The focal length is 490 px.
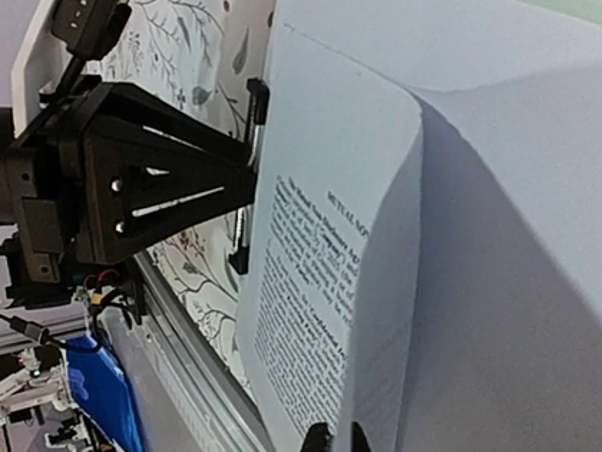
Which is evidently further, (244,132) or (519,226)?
(244,132)

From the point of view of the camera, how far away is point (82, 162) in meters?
0.18

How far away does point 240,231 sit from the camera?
0.851 feet

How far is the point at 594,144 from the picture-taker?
0.10 metres

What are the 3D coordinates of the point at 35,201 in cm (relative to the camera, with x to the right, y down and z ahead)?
(-10.5, -0.8, 17.4)

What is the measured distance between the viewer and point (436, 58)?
13.1 cm

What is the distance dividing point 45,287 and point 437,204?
485 millimetres

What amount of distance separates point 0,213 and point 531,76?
0.721 feet

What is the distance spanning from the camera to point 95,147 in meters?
0.18

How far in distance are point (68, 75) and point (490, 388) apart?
0.672ft

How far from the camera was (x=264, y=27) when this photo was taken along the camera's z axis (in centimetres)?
21.8

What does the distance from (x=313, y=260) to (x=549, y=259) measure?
0.10 meters

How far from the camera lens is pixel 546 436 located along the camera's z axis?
11.4cm

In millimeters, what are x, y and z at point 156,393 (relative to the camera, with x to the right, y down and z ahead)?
(-178, 207, 565)

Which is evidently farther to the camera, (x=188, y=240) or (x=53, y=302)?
(x=53, y=302)

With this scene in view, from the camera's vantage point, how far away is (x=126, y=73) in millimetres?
435

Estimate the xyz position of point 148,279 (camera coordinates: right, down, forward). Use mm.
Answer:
(-154, 55, 478)

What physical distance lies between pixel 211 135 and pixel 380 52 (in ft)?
0.36

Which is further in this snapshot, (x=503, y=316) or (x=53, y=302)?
(x=53, y=302)

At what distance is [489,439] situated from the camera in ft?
0.43

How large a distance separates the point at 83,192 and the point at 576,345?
0.19 m

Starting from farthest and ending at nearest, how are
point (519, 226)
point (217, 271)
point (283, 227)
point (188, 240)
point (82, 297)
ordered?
1. point (82, 297)
2. point (188, 240)
3. point (217, 271)
4. point (283, 227)
5. point (519, 226)

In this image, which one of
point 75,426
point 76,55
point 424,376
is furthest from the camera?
point 75,426
